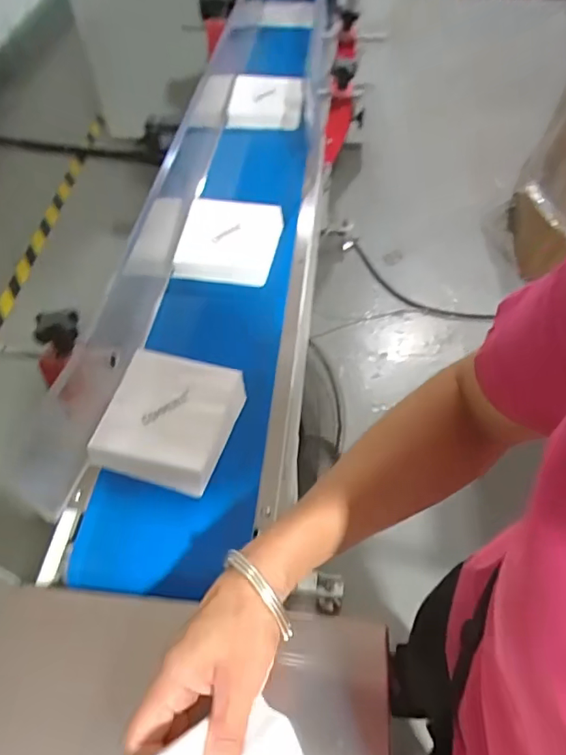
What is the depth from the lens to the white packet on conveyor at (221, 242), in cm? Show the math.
Edges: (179, 237), (277, 248)
Real size across the view ≈ 12.6 cm
Apparent size = √((277 − 179)² + (248 − 237)²) = 99 px
Focal length ≈ 510 px
Distance = focal length × real size ÷ apparent size = 510 × 12.6 ÷ 99 = 64.9 cm
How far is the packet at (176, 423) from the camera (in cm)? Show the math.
Edges: (195, 361), (140, 480)
Real size across the view ≈ 13.0 cm
Apparent size = √((195 − 140)² + (480 − 361)²) = 131 px
Distance = focal length × real size ÷ apparent size = 510 × 13.0 ÷ 131 = 50.6 cm
